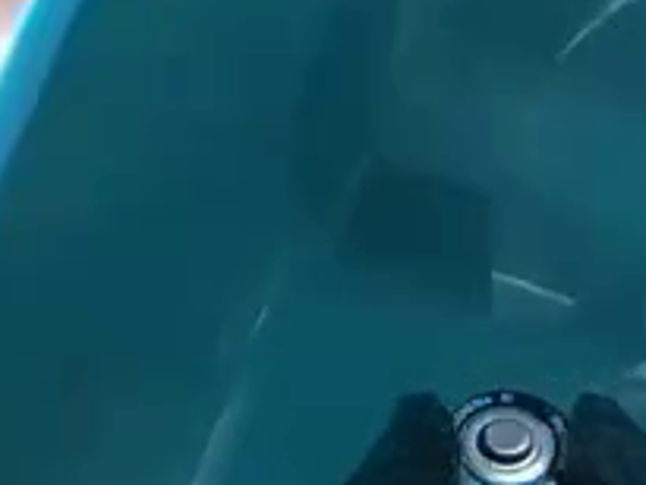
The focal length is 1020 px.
Say the depth of the blue-grey bin seen at (332, 114).
Answer: Around 142 mm.
The blue-grey bin seen at (332, 114) and point (178, 351): distance?
Answer: Around 39 mm.
distance camera point (398, 20)
Answer: Around 143 mm.
Does the gap between the lens and point (178, 351) exceed 200 mm? (yes/no)
Answer: No.
Please report the distance between the lens and point (241, 410).
Answer: Around 142 mm.
